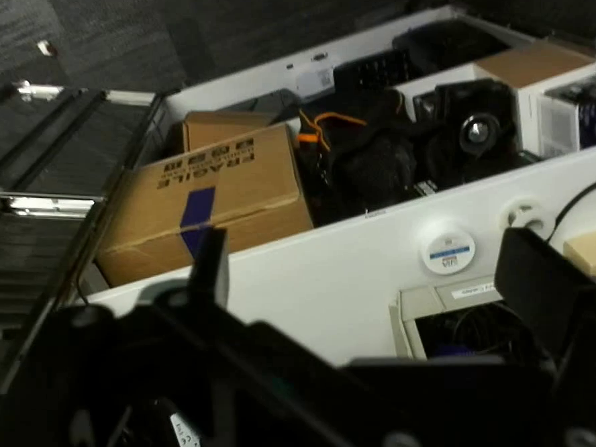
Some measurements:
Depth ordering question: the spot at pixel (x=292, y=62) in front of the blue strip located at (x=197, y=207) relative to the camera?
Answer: No.
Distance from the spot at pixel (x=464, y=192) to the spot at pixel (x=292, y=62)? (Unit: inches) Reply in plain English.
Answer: Around 32.4 inches.
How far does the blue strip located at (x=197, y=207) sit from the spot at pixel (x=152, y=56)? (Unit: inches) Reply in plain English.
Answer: Estimated: 31.4 inches.
